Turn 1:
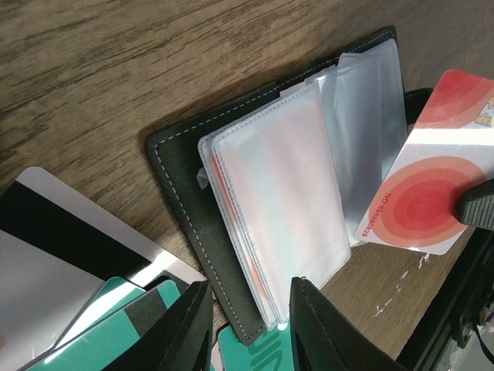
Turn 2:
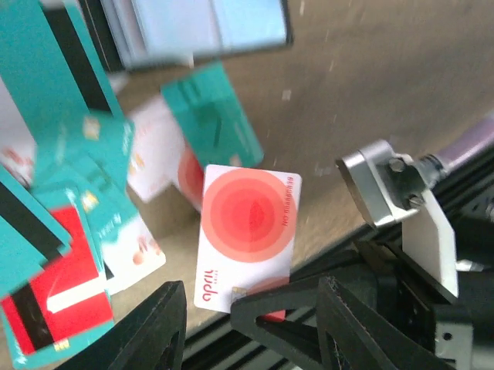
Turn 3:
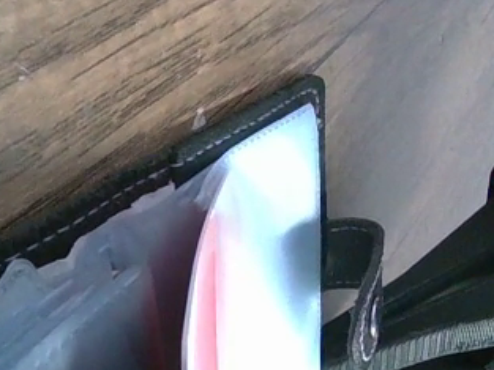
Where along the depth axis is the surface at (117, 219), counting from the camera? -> The surface at (117, 219) sits about 9.4 cm away.
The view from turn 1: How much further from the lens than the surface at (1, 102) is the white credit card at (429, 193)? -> Depth difference is 6.3 cm.
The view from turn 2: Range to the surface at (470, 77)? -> It's 41.0 cm away.
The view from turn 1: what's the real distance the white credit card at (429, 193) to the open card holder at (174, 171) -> Around 11.5 cm.
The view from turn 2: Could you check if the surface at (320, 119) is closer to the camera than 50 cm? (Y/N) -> Y.
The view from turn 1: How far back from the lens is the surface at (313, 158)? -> It's roughly 13.0 cm from the lens.
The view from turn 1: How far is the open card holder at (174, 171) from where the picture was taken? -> The depth is 10.3 cm.
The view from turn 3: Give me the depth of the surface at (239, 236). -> Roughly 12.1 cm.
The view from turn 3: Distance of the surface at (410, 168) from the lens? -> The depth is 24.7 cm.
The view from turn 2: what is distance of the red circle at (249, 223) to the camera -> 16.8 cm or so.
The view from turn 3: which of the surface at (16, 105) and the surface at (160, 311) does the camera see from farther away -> The more distant is the surface at (160, 311).
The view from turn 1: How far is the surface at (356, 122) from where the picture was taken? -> The depth is 14.1 cm.
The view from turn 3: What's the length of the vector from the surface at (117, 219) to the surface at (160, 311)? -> It comes to 1.8 cm.
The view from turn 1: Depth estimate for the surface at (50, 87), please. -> About 8.2 cm.
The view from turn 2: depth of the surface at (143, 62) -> Roughly 19.5 cm.
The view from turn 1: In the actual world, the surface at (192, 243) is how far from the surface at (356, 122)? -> The distance is about 9.2 cm.
